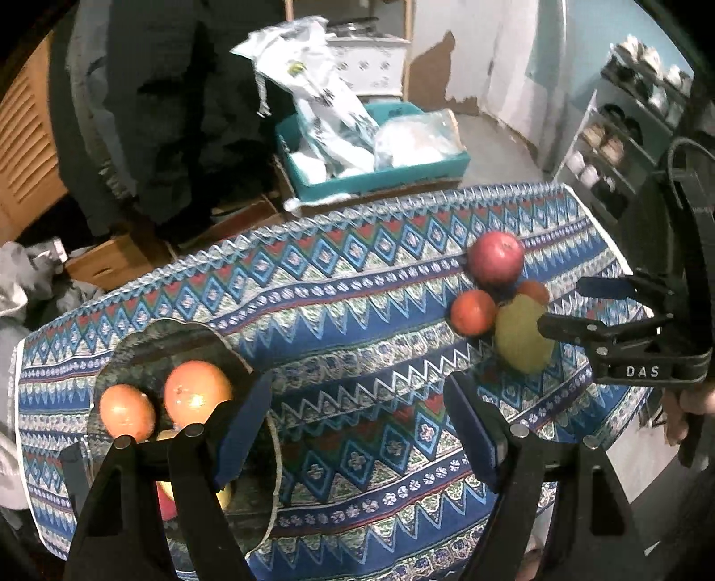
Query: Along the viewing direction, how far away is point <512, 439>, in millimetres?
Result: 66 mm
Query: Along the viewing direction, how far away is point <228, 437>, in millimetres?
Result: 70 mm
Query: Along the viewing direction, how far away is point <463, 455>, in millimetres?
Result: 207 mm
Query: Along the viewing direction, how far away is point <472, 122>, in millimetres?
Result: 1328 mm
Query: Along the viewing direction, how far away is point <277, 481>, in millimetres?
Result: 151 mm
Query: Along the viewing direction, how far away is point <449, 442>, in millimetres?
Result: 215 mm
